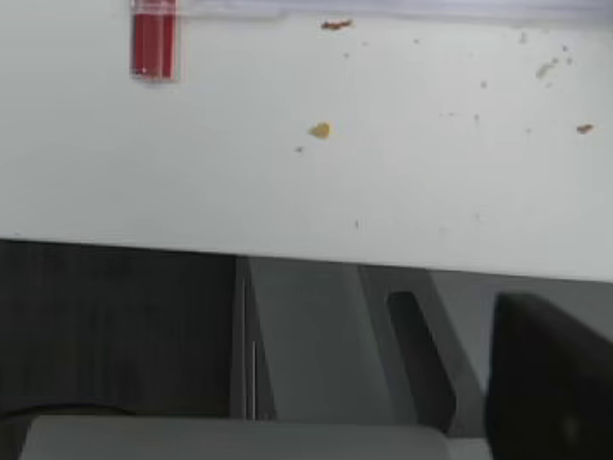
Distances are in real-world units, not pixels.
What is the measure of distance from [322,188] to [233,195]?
0.93 inches

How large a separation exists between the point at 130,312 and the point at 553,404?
106.8 centimetres

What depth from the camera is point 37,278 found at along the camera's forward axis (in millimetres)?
1108

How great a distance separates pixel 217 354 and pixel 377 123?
0.981 metres

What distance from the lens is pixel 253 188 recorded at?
8.72 inches

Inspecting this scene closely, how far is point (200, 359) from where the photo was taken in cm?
117.0

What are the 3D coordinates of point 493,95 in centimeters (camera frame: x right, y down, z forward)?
(4.6, -3.4, 21.5)

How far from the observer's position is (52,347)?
1154 mm

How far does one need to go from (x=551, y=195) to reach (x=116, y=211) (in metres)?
0.114

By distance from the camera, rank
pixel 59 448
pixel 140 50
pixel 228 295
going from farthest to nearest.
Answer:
pixel 228 295, pixel 59 448, pixel 140 50

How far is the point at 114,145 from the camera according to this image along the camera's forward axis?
0.214 meters

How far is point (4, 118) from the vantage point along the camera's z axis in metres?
0.209

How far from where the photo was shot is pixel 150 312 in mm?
1137

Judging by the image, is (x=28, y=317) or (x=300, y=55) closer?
(x=300, y=55)

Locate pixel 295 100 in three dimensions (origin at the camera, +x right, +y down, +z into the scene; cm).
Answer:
(-0.3, -3.3, 21.3)

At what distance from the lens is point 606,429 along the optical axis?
3.71 inches

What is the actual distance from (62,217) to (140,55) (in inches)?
1.96

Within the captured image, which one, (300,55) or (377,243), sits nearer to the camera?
(300,55)

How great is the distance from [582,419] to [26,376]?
1168mm

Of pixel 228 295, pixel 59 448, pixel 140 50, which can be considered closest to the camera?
pixel 140 50

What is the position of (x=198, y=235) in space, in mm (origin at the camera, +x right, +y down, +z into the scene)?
(-29, 1, 226)

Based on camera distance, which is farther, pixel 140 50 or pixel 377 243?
pixel 377 243

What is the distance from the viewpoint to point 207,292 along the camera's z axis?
3.695 feet
